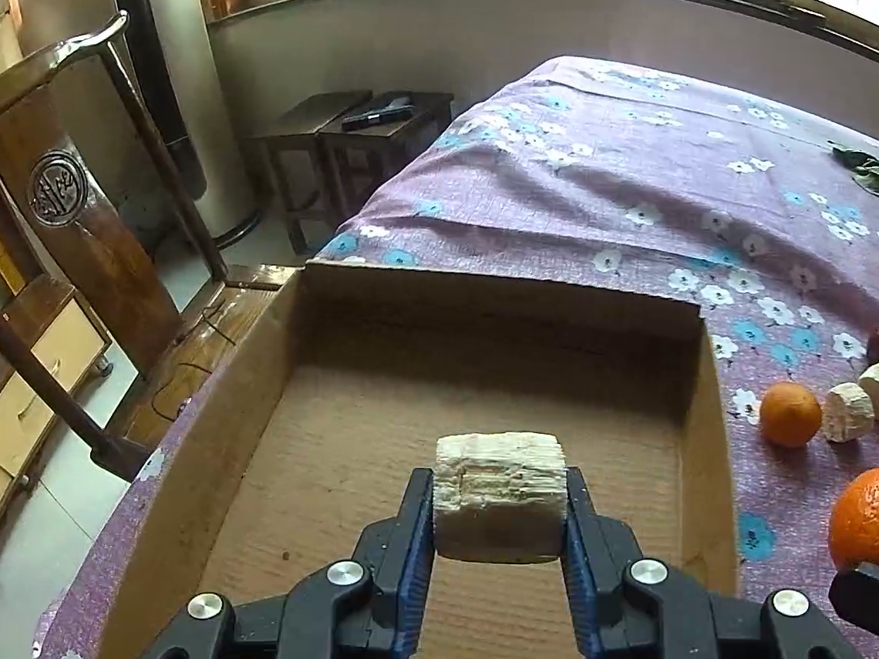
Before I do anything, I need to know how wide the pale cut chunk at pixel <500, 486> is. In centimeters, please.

It's about 2.9 cm across.

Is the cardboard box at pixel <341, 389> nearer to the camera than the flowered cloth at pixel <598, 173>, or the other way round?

Pretty sure it's the cardboard box.

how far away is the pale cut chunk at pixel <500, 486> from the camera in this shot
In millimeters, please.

The depth is 100 mm.

